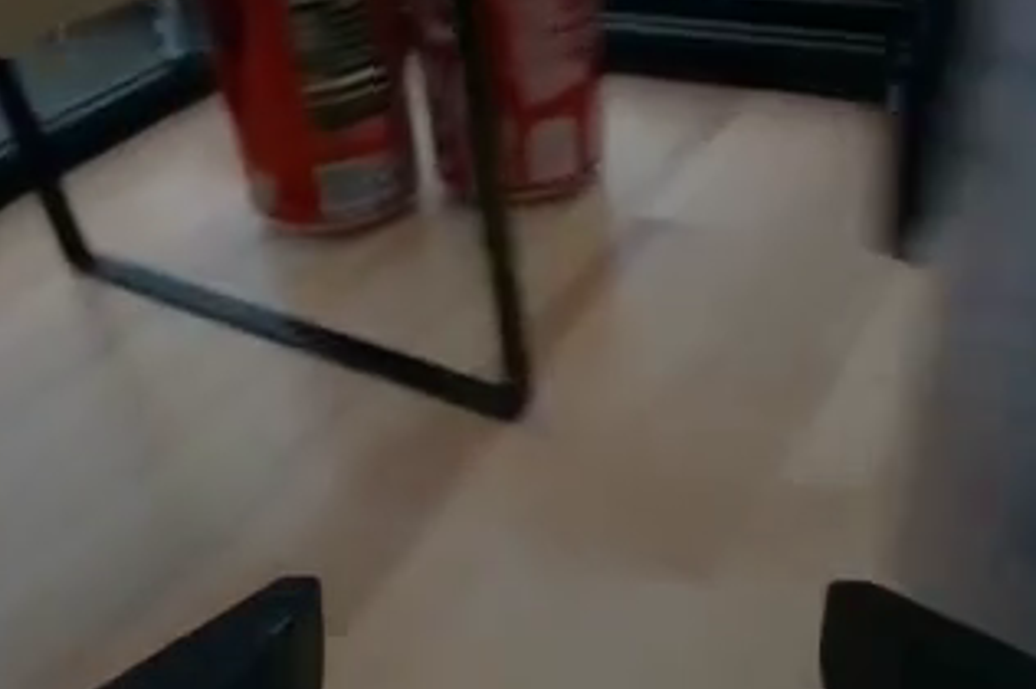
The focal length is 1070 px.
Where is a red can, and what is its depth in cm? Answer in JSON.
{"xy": [306, 18], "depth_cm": 32.9}
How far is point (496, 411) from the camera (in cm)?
28.9
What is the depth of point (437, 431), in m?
0.29
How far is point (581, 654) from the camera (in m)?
0.22
